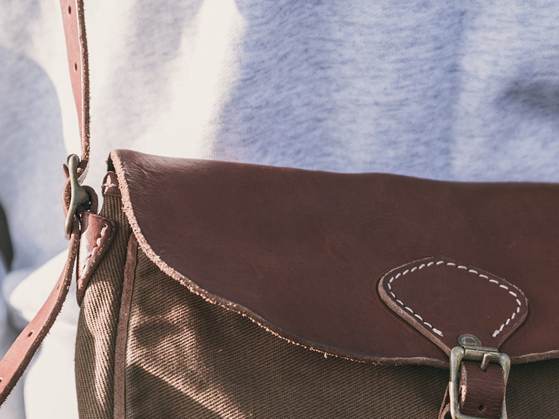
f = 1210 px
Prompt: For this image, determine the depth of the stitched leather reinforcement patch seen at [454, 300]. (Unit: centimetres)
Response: approximately 61.4 cm

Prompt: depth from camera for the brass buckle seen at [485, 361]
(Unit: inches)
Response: approximately 23.3 in

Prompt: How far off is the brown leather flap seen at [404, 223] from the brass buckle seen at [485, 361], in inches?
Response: approximately 3.6 in

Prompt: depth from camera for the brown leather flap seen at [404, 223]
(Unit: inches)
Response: approximately 24.8 in

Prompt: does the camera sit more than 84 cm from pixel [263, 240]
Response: nope

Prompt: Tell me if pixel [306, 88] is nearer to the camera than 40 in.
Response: yep

